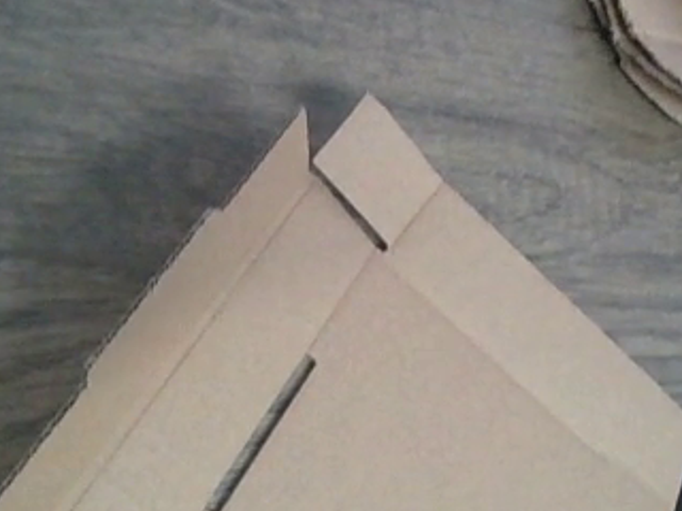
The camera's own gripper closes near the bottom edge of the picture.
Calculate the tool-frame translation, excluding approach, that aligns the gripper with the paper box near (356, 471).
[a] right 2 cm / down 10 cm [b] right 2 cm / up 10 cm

[a] right 2 cm / down 10 cm

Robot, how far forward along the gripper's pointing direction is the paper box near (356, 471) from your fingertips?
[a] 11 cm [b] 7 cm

[a] 11 cm

